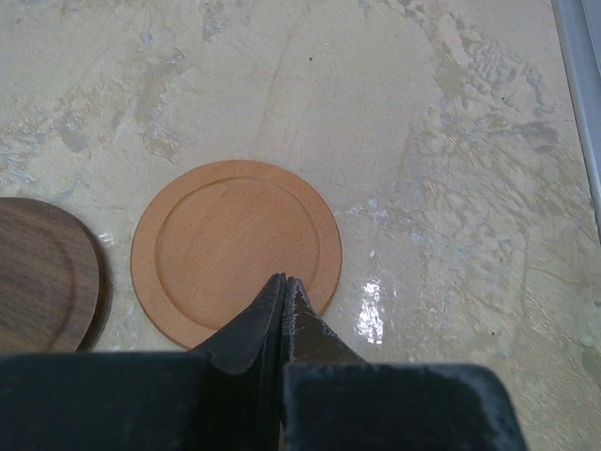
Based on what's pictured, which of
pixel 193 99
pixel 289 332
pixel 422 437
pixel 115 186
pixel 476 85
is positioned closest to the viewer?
pixel 422 437

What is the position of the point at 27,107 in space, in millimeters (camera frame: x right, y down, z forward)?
(-141, -61, 183)

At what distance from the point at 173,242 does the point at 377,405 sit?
0.142 m

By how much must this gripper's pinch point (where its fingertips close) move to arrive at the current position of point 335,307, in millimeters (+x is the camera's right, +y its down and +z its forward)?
(21, 10, 11)

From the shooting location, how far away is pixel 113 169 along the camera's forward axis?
0.174 meters

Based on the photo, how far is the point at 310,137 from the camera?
0.632 feet

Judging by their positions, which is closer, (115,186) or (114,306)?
(114,306)

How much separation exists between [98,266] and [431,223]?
15.2 cm

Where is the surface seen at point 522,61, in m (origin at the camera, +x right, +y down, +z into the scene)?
(0.139, -0.107, 0.233)

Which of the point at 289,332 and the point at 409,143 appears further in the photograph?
the point at 409,143

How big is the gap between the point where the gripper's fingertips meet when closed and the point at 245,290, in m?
0.019

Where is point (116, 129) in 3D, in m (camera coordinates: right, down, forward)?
(-0.096, -0.050, 0.183)

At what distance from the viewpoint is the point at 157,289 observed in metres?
0.149

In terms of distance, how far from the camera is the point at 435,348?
157mm

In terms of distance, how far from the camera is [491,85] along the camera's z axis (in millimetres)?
221

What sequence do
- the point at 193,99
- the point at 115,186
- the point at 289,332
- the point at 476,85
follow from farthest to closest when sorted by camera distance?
the point at 476,85 > the point at 193,99 > the point at 115,186 > the point at 289,332

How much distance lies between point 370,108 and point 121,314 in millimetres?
161

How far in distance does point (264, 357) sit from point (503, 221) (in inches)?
6.18

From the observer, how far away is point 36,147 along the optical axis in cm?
17.5

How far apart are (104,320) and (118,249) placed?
0.101 feet

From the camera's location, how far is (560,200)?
0.635 feet

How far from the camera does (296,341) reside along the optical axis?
85 millimetres

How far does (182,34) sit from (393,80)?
12.7cm

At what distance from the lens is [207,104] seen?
0.638 feet

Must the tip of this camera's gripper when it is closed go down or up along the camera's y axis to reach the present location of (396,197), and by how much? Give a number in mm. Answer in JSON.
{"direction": "up", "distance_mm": 40}

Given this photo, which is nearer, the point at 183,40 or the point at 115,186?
the point at 115,186

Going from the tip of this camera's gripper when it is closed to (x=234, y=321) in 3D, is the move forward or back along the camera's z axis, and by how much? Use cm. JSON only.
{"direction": "back", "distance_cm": 4.9}
